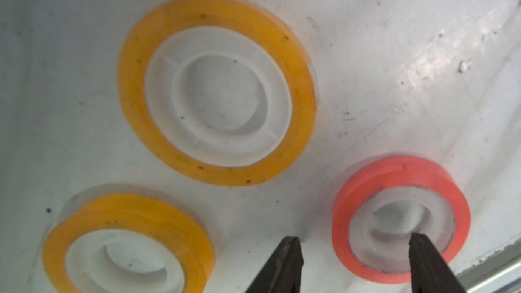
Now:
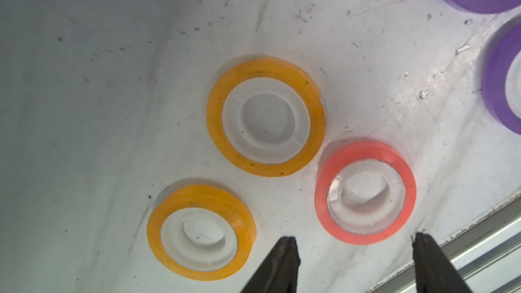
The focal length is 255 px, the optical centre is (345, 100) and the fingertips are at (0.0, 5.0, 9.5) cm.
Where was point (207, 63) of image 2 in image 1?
[117, 2]
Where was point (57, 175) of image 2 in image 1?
out of view
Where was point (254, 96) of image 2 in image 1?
[199, 59]
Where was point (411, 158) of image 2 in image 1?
[437, 158]
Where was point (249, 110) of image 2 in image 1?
[194, 82]
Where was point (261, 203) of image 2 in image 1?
[219, 219]
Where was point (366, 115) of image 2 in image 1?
[377, 95]
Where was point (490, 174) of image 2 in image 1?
out of view
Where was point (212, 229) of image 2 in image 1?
[148, 255]
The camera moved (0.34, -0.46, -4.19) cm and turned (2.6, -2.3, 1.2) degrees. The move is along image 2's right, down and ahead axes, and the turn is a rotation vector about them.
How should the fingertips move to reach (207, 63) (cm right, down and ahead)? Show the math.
Same point in image 1: (117, 2)
Lens distortion: small
Without the rotation = (117, 2) rotated by (-2.6, 2.3, -1.2) degrees = (136, 23)
Disparity in x = 136 - 207 = -71 px
Pixels from centre = 136 - 345 = -209 px
Depth = (focal length · move right - pixels from centre · move ahead) / disparity = (255 · 0.34 - (-209) · (-4.19)) / (-71) = (86.7 - 875.71) / (-71) = -789.01 / (-71) = 11.1 cm
Right of the camera = (x - centre x) · depth / focal length = (207 - 345) · 11.1 / 255 = -6.0 cm
Down from the camera = (y - centre y) · depth / focal length = (63 - 100) · 11.1 / 255 = -1.6 cm
From the fingertips = (right, down, depth) - fingertips = (-6.0, -1.6, 11.1) - (0.0, 5.0, 9.5) = (-6.0, -6.6, 1.6) cm
Between the fingers? no
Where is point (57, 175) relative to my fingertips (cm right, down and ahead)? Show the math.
Same point in image 1: out of view, so can't triangulate
Depth ≈ 12.7 cm
Right of the camera ≈ -14.5 cm
Down from the camera ≈ 3.5 cm
From the fingertips = (right, down, depth) - fingertips = (-14.5, 3.5, 12.7) - (0.0, 5.0, 9.5) = (-14.5, -1.5, 3.2) cm
Between the fingers? no
